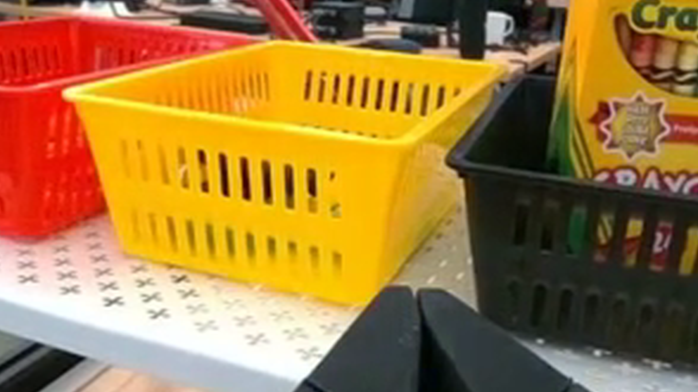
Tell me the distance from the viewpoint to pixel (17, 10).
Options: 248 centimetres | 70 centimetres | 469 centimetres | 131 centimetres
248 centimetres
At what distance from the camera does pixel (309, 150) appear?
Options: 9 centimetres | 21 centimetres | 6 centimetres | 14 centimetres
21 centimetres
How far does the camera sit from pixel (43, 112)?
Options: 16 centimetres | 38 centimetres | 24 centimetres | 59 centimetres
24 centimetres
